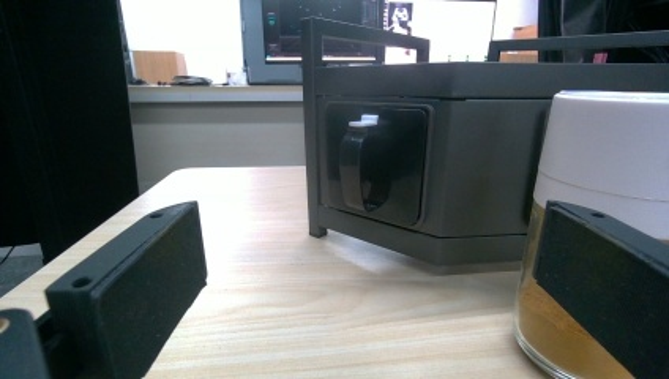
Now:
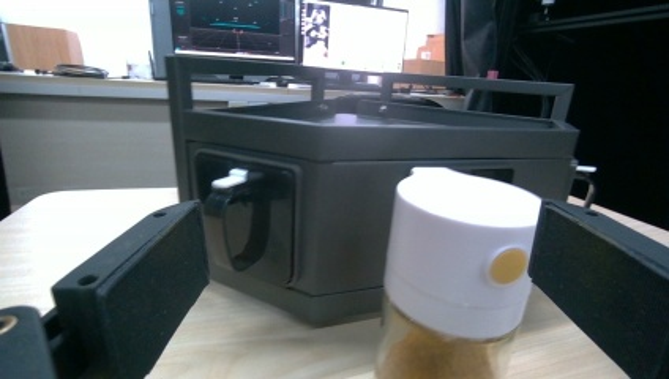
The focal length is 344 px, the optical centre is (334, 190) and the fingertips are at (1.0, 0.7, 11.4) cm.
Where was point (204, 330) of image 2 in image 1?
[331, 269]
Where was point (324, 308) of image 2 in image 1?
[449, 252]
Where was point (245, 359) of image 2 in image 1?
[373, 293]
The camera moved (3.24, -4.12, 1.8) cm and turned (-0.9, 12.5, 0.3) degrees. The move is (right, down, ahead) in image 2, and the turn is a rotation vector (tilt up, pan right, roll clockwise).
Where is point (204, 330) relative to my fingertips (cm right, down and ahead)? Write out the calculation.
Same point in image 1: (331, 269)
Lens distortion: small
With the camera's turn undone = (331, 269) rotated by (0.9, -12.5, -0.3) degrees = (255, 266)
Shift in y = 266 - 330 = -64 px
Pixels from centre = 266 - 190 = 76 px
Depth = (focal length · move down - pixels from centre · move ahead) / shift = (344 · (-4.12) - 76 · 1.8) / (-64) = (-1417.28 - 136.8) / (-64) = -1554.08 / (-64) = 24.3 cm
Right of the camera = (x - centre x) · depth / focal length = (204 - 334) · 24.3 / 344 = -9.2 cm
Down from the camera = (y - centre y) · depth / focal length = (330 - 190) · 24.3 / 344 = 9.9 cm
From the fingertips = (right, down, depth) - fingertips = (-9.2, 9.9, 24.3) - (1.0, 0.7, 11.4) = (-10.2, 9.2, 12.9) cm
Between the fingers? no
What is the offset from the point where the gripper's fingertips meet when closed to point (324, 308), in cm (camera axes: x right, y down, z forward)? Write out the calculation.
Same point in image 1: (449, 252)
Lens distortion: small
With the camera's turn undone = (449, 252) rotated by (0.9, -12.5, -0.3) degrees = (370, 243)
Shift in y = 243 - 308 = -65 px
Pixels from centre = 243 - 190 = 53 px
Depth = (focal length · move down - pixels from centre · move ahead) / shift = (344 · (-4.12) - 53 · 1.8) / (-65) = (-1417.28 - 95.4) / (-65) = -1512.68 / (-65) = 23.3 cm
Right of the camera = (x - centre x) · depth / focal length = (324 - 334) · 23.3 / 344 = -0.7 cm
Down from the camera = (y - centre y) · depth / focal length = (308 - 190) · 23.3 / 344 = 8.0 cm
From the fingertips = (right, down, depth) - fingertips = (-0.7, 8.0, 23.3) - (1.0, 0.7, 11.4) = (-1.7, 7.3, 11.9) cm
Between the fingers? no
